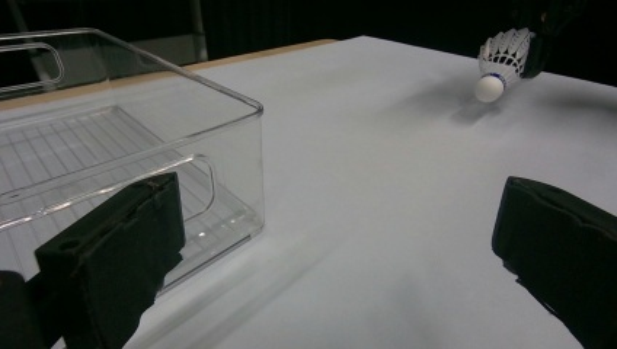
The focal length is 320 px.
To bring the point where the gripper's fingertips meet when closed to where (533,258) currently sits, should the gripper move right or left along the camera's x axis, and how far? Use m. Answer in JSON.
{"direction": "right", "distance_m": 0.045}

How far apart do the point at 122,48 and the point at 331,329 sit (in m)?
0.264

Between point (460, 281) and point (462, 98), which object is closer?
point (460, 281)

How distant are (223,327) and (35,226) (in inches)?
3.33

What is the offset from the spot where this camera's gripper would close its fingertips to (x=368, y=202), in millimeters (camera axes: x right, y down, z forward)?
(33, 12, 110)

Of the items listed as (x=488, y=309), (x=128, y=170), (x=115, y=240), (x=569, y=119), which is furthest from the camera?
(x=569, y=119)

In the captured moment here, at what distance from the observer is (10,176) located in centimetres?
22.8

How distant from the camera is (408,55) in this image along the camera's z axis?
574mm

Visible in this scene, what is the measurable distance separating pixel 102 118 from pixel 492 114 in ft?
1.393

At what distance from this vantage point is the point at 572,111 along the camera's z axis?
1.274 feet

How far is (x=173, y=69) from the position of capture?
0.205m

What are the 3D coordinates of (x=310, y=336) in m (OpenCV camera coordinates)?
(0.001, 0.073, 0.143)

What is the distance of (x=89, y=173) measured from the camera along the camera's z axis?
10.6cm

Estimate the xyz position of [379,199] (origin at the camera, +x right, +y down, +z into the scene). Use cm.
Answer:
(5.1, 1.8, 22.7)

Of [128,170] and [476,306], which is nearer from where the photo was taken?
[128,170]

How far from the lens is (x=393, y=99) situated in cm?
39.4

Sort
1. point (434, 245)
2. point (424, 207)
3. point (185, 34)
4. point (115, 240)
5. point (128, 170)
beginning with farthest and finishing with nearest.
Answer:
point (185, 34) > point (424, 207) > point (434, 245) > point (128, 170) > point (115, 240)

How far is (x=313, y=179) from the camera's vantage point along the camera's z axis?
0.244 m

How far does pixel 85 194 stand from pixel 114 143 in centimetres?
19.3

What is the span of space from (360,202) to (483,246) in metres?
0.081

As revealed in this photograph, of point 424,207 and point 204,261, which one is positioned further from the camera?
point 424,207

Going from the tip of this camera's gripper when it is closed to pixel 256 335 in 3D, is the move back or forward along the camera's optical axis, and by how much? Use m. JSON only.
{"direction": "forward", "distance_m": 0.029}

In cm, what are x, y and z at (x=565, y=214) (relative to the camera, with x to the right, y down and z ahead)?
(5.5, 0.9, 6.8)

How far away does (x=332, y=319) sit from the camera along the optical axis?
0.493 ft

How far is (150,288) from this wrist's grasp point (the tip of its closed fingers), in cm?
6.4

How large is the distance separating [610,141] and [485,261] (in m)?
0.263

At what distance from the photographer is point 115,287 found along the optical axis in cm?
6.1
